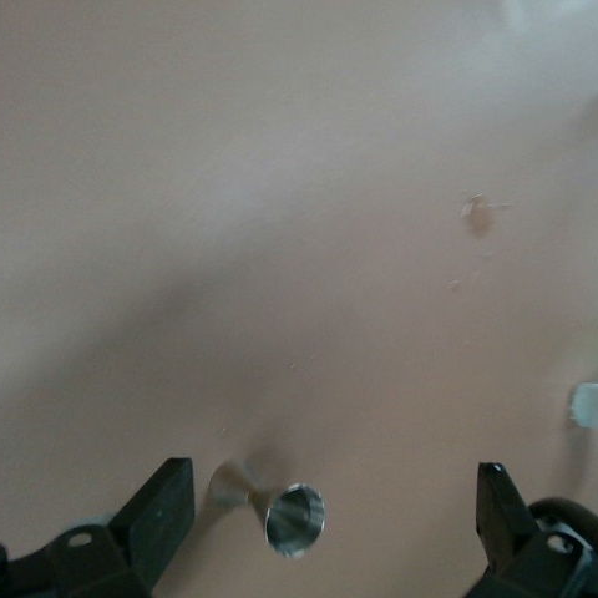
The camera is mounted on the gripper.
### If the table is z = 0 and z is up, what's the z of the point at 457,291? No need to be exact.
0 cm

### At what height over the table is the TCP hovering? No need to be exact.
28 cm

